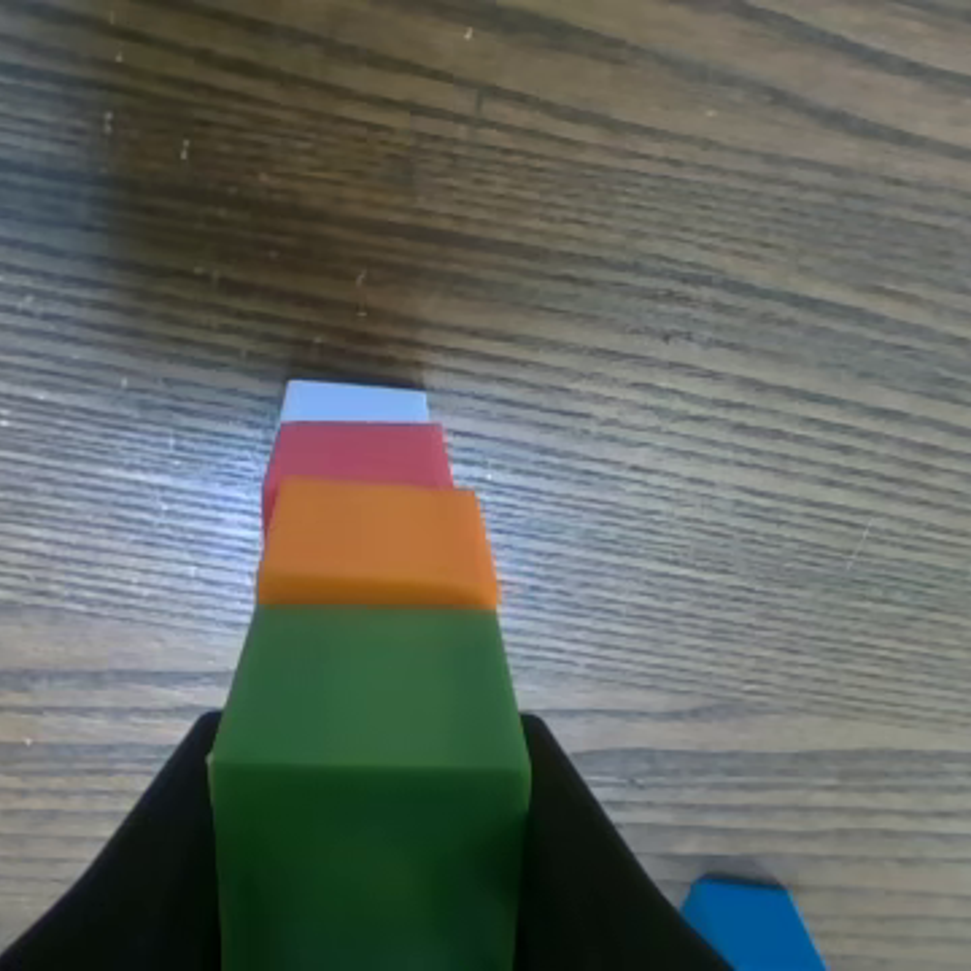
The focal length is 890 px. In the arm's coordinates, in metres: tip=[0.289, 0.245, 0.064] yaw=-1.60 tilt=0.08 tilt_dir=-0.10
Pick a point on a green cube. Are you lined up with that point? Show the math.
Green cube: at (368, 724)
Going straight down, the gripper lands at: (365, 765)
Offset right in the image ≈ 0.000 m
Offset up in the image ≈ 0.014 m
Image right, in the arm's axes = (cos(yaw), sin(yaw)) = (cos(-1.60), sin(-1.60)) = (-0.029, -1.000)
Image up, in the arm's axes = (-sin(yaw), cos(yaw)) = (1.000, -0.029)
Move = offset right × image right + offset up × image up = 0.000 × (-0.029, -1.000) + 0.014 × (1.000, -0.029) = (0.014, 0.000) m
Goal = tip + move = (0.289, 0.245) + (0.014, 0.000) = (0.303, 0.245) m
Distance to move = √(0.014² + 0.000²) = 0.014 m
Lined up (within 0.02 m)? 0.014 < 0.02, so yes
